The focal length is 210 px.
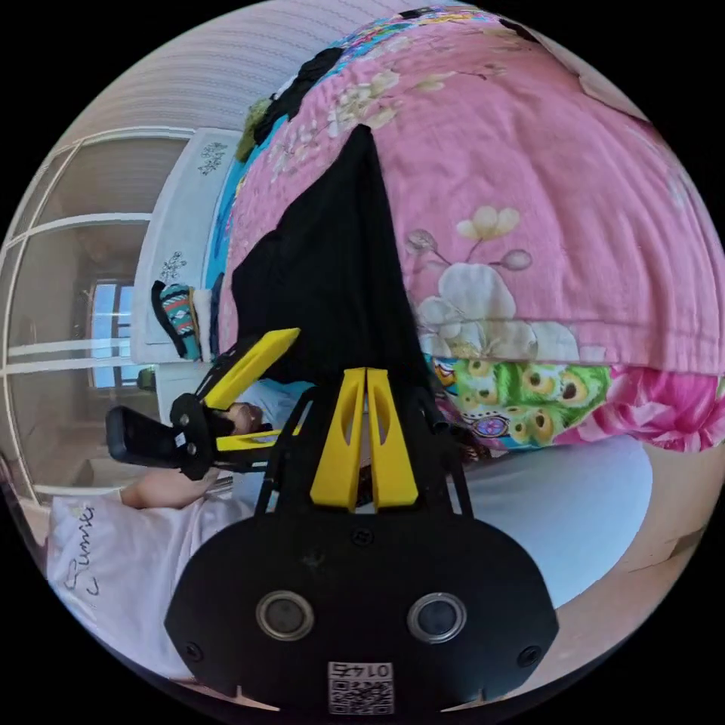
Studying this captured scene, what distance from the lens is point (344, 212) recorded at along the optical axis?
0.196 meters

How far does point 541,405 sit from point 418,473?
14.1cm

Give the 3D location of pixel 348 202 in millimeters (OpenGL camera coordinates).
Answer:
(-17, 186, -190)

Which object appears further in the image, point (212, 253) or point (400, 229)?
point (212, 253)

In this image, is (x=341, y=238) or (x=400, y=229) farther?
(x=341, y=238)

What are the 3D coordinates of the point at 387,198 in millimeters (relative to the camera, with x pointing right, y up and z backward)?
(23, 169, -167)

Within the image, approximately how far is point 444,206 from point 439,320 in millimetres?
95

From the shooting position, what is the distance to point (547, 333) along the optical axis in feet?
0.358

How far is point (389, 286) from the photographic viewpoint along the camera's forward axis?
0.594ft

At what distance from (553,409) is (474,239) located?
0.469 ft

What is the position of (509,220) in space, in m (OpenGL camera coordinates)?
(0.100, 0.103, -0.103)

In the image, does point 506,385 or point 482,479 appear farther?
point 482,479

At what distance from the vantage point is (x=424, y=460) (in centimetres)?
6.9

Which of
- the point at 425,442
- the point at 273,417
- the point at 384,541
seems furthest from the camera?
the point at 273,417

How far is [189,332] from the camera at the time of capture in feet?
2.434

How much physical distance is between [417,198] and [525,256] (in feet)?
0.347

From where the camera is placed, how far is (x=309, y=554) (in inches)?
1.53

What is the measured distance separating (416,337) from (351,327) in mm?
73

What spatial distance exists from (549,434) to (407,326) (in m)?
0.154

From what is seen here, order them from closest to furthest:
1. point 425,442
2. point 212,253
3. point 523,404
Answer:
point 425,442
point 523,404
point 212,253

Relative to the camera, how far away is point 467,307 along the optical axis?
14.2 cm

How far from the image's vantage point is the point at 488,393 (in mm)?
161

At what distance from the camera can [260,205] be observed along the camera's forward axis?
0.438 metres
